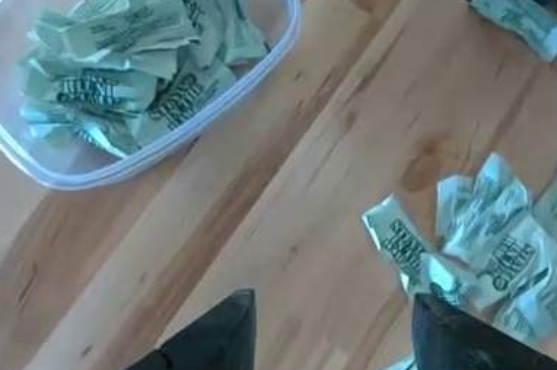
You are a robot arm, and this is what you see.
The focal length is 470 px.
### Give me the in-plane correction for aiming the gripper at the pale green sachet at (x=503, y=5). In millimetres, please. Roughly is fine.
right 111 millimetres / up 89 millimetres

### Along the gripper's pointing direction, would the pale green sachet at (x=503, y=5) lie beyond a 100 millimetres advance?
yes

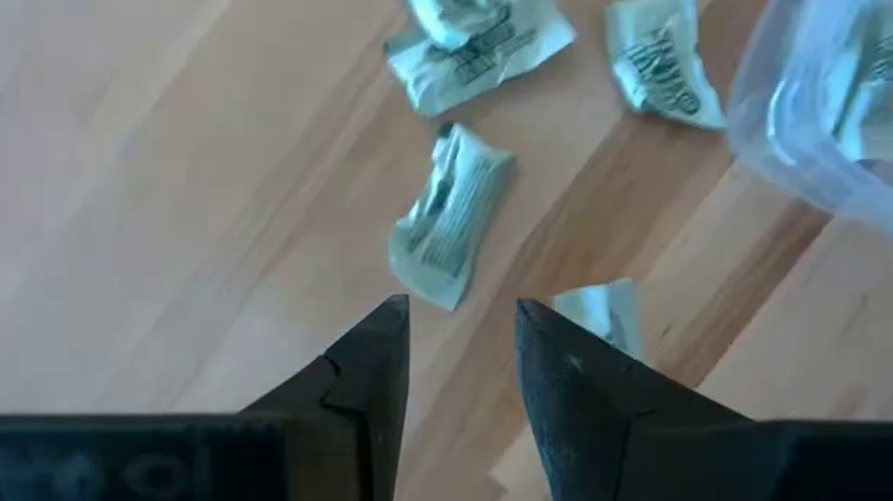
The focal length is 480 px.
### Give me the in-plane correction for aiming the gripper at the thin packet at (x=445, y=75). In millimetres, please. Roughly is fine.
left 3 millimetres / up 53 millimetres

### Along the gripper's pointing direction, would the pale green sachet at (x=436, y=236) lie beyond a 100 millimetres advance?
no

